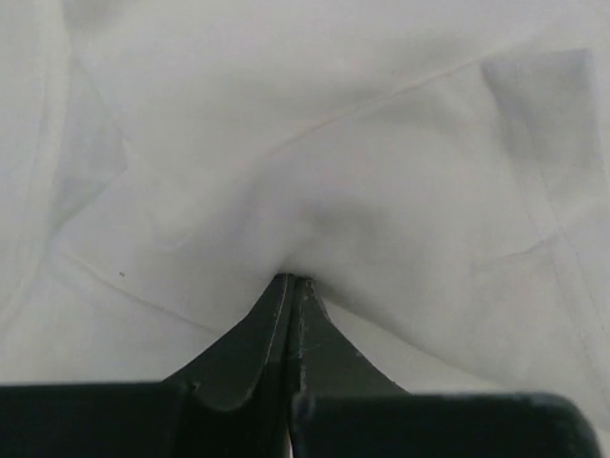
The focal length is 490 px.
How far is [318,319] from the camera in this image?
105 mm

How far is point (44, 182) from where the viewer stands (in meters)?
0.16

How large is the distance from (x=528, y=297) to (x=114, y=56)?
0.492 feet

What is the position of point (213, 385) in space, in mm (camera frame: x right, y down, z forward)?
(-13, 23, 73)

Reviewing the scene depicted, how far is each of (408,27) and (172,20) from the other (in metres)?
0.07

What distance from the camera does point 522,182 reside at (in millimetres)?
152

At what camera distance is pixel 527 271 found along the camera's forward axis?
15.7 cm

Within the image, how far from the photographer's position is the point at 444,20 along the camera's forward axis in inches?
5.32

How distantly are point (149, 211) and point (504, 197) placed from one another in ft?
0.37

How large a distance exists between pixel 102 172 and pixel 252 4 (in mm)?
71

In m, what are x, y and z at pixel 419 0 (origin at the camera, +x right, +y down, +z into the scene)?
(0.032, -0.065, 0.135)

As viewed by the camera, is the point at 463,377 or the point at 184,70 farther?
the point at 463,377

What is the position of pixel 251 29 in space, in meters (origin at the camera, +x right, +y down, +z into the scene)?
(-0.015, -0.057, 0.139)

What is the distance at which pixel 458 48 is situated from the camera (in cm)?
13.8

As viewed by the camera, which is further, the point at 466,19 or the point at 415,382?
the point at 415,382

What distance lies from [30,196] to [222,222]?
0.07 meters

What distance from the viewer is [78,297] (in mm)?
164

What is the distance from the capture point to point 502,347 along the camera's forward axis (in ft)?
0.52

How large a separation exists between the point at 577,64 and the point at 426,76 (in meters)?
0.04

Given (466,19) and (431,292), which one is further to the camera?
(431,292)

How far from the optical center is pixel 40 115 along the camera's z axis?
15.7 centimetres
